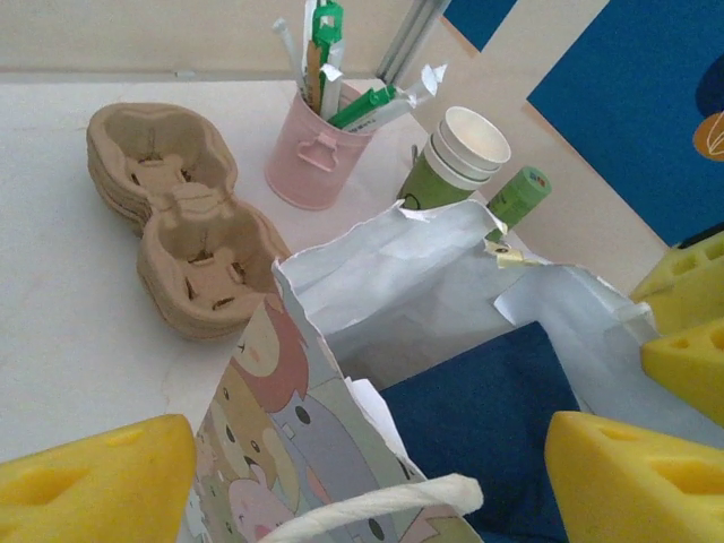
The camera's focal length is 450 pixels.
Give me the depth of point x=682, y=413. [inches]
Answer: Approximately 6.7 in.
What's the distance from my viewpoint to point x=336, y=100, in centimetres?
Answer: The depth is 40.3 cm.
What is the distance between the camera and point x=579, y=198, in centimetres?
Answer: It's roughly 67.8 cm from the lens.
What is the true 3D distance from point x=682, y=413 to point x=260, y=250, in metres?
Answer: My estimate is 0.294 m.
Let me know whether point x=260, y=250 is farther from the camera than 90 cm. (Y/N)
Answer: N.
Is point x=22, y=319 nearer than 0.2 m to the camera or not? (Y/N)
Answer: N.
